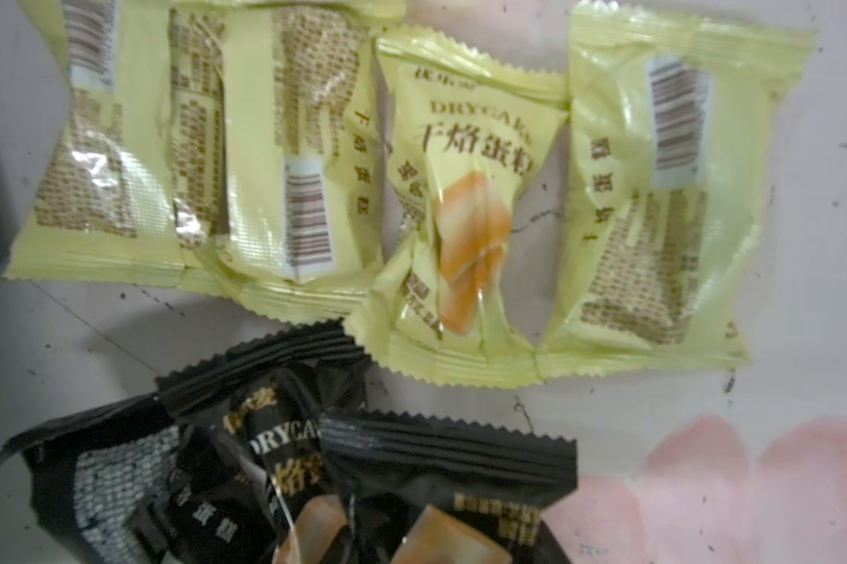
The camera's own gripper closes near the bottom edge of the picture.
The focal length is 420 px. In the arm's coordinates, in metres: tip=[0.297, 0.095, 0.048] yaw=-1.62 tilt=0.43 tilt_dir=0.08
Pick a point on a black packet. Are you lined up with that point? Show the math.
Black packet: at (251, 396)
Spot straight below the gripper: (445, 477)
Gap right in the picture ≈ -0.046 m
Gap up in the picture ≈ 0.030 m
Picture right, in the arm's axes = (cos(yaw), sin(yaw)) = (cos(-1.62), sin(-1.62)) = (-0.049, -0.999)
Picture up, in the arm's axes = (-sin(yaw), cos(yaw)) = (0.999, -0.049)
Move = gap right × picture right + gap up × picture up = -0.046 × (-0.049, -0.999) + 0.030 × (0.999, -0.049) = (0.032, 0.044) m
Goal = tip + move = (0.297, 0.095) + (0.032, 0.044) = (0.329, 0.139) m
Length of the move = √(0.032² + 0.044²) = 0.054 m
Lined up (within 0.02 m)? 0.054 ≥ 0.02, so no
